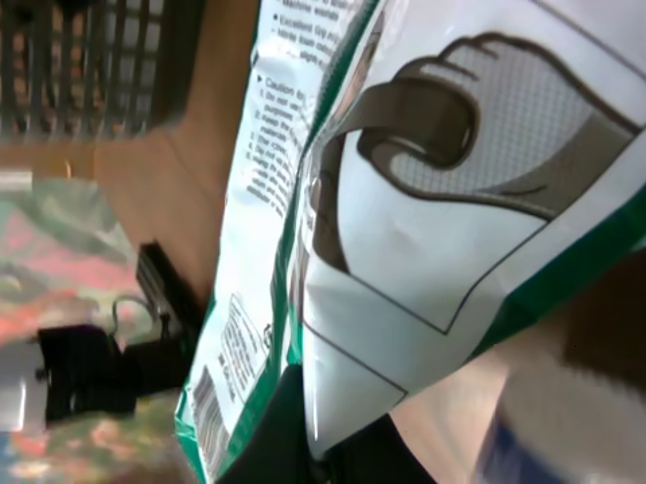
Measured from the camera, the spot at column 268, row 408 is 7.2cm away.
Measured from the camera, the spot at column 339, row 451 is 7.0cm away.
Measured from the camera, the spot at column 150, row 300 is 56.2cm away.
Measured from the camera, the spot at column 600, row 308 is 19.3cm away.
